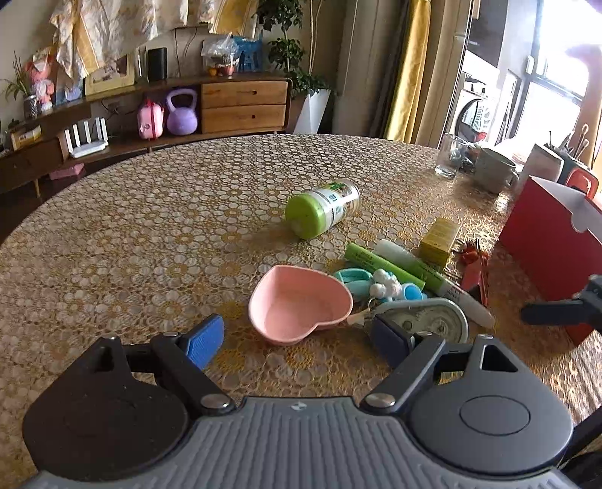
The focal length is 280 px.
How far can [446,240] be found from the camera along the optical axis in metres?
0.258

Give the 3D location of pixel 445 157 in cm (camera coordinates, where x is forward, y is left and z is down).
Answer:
(46.6, -28.0, -17.8)

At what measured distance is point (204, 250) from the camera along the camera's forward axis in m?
0.260

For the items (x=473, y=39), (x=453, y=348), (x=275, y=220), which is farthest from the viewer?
(x=473, y=39)

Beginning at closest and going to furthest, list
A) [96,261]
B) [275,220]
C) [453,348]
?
[453,348]
[96,261]
[275,220]

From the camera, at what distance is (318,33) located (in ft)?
4.503

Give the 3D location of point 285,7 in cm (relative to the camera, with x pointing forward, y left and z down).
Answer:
(112.2, 7.2, -133.5)

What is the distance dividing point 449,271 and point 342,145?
0.350m

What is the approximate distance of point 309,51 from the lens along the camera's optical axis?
143.7 cm

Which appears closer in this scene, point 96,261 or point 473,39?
point 96,261

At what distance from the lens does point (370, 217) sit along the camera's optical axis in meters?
0.333

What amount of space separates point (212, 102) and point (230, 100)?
101 mm

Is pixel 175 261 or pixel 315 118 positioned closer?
pixel 175 261

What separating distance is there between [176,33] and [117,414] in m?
1.851

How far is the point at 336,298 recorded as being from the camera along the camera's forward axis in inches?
8.20

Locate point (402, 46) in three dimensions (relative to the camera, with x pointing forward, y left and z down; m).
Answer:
(1.249, -0.605, -1.189)

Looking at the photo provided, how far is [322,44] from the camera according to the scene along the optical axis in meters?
1.438

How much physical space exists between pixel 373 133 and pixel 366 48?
570mm

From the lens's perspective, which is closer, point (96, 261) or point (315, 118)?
point (96, 261)

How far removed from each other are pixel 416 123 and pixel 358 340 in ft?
5.836

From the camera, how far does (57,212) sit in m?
0.279

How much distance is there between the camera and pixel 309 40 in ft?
4.540

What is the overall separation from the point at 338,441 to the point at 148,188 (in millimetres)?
380
